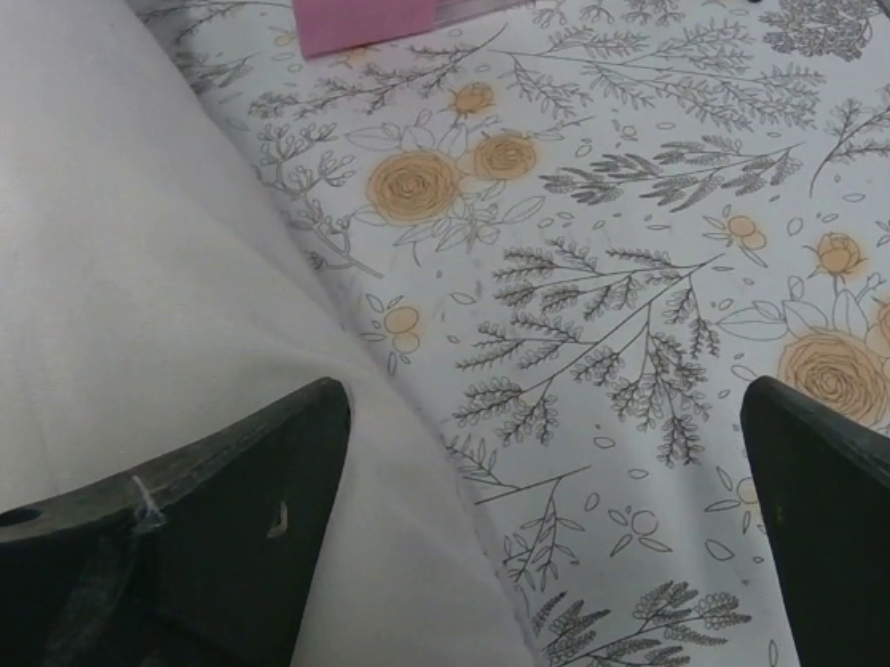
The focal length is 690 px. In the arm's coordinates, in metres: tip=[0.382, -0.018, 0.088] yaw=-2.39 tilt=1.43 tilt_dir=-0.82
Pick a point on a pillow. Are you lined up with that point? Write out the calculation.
Pillow: at (96, 305)
Where the gripper would land if lowered vertically: (551, 505)
Gap right in the image ≈ -0.099 m
Gap up in the image ≈ 0.019 m
Image right, in the arm's axes = (cos(yaw), sin(yaw)) = (cos(-2.39), sin(-2.39)) = (-0.731, -0.683)
Image up, in the arm's axes = (-sin(yaw), cos(yaw)) = (0.683, -0.731)
Move = gap right × image right + gap up × image up = -0.099 × (-0.731, -0.683) + 0.019 × (0.683, -0.731) = (0.085, 0.054) m
Goal = tip + move = (0.382, -0.018) + (0.085, 0.054) = (0.467, 0.036) m
Length of the move = √(0.085² + 0.054²) = 0.101 m
Lined up (within 0.02 m)? 0.101 ≥ 0.02, so no
